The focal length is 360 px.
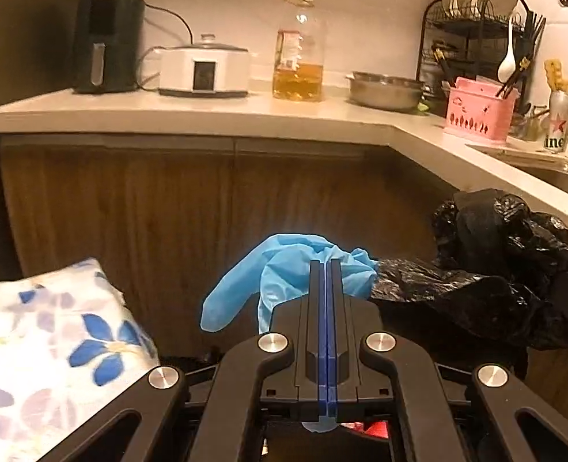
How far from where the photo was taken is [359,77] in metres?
1.051

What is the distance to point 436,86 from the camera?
115.9 centimetres

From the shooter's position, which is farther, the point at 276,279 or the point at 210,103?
the point at 210,103

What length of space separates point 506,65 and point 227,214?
34.81 inches

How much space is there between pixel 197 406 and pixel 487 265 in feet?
0.475

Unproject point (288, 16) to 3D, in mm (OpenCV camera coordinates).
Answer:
(1, -643, 938)

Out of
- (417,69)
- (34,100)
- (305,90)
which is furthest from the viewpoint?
(417,69)

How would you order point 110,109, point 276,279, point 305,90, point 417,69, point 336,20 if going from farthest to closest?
1. point 417,69
2. point 336,20
3. point 305,90
4. point 110,109
5. point 276,279

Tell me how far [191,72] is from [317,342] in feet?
3.035

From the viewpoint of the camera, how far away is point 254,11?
107.7 centimetres

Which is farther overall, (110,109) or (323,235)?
(323,235)

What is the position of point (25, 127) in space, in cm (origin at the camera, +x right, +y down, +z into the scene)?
(-60.3, -20.8, 63.1)

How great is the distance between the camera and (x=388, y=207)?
2.666 ft

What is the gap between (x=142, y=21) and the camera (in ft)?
3.085

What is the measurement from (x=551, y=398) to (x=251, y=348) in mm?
438

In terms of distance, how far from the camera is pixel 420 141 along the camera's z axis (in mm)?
610

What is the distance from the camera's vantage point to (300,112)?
0.782 meters

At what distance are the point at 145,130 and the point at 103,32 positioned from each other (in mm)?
476

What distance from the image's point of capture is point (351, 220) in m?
0.856

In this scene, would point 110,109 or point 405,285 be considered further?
point 110,109

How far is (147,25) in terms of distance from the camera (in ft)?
3.403

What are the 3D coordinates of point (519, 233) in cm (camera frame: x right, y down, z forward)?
(11.1, 0.4, 14.4)

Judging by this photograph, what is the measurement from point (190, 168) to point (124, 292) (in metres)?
0.387
